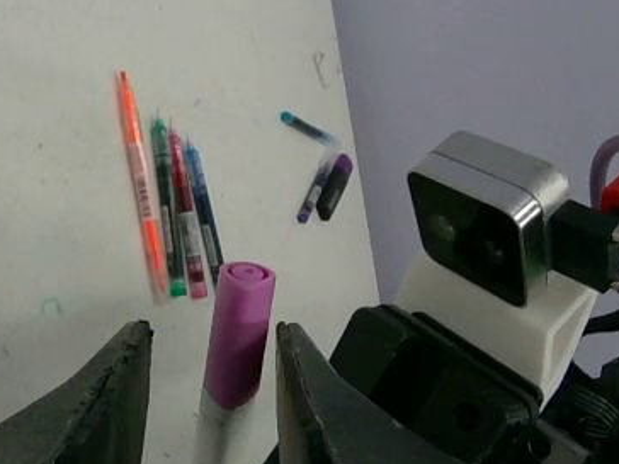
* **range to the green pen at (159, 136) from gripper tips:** 30.3 cm
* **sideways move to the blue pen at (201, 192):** 3.0 cm to the left
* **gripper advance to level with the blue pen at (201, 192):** 24.5 cm
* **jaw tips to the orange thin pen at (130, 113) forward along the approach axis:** 24.0 cm
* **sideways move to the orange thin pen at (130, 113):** 6.9 cm to the left
